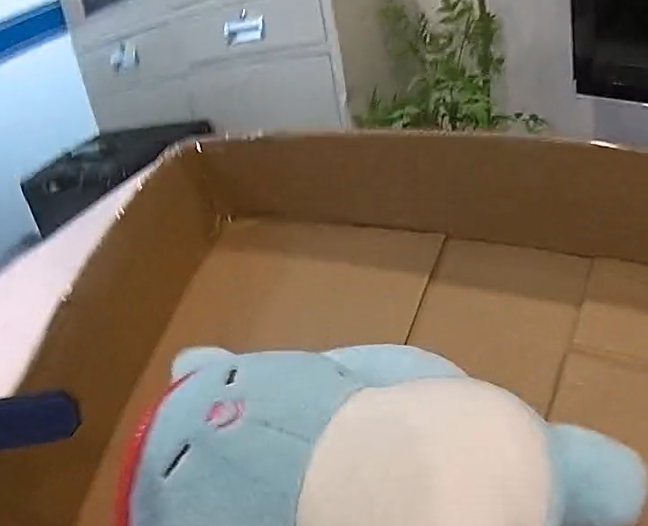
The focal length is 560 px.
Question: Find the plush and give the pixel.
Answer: (x=418, y=487)

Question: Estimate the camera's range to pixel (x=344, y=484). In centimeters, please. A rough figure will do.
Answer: About 16cm from the camera.

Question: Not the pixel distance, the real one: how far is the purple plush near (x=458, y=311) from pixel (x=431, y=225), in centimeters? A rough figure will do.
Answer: I don't see a purple plush.

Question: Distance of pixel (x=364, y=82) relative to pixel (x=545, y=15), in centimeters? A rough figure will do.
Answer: roughly 41cm

